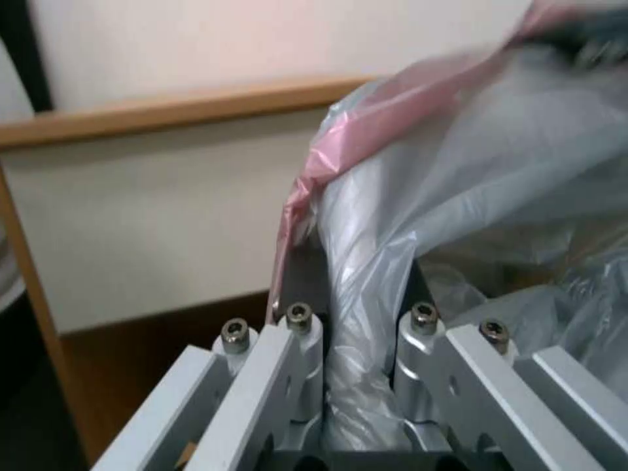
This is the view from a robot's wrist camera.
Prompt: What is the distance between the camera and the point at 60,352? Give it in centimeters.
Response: 33.8 cm, roughly.

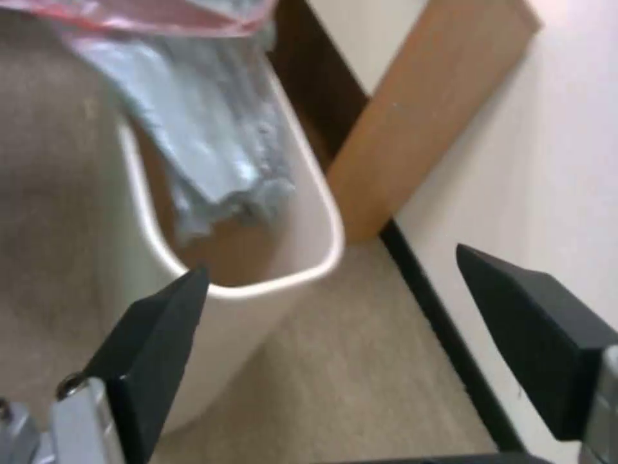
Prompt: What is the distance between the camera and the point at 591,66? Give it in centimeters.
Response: 48.8 cm, roughly.

